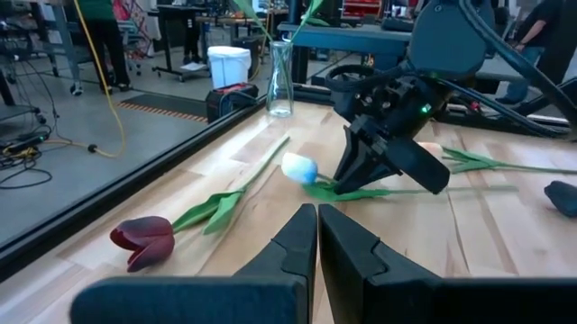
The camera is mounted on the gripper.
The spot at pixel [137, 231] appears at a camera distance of 242 mm.
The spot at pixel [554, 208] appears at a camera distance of 360 mm.
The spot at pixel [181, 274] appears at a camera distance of 244 mm.
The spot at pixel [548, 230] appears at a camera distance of 322 mm.
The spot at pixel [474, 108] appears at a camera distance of 627 mm.
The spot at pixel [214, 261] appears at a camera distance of 259 mm.
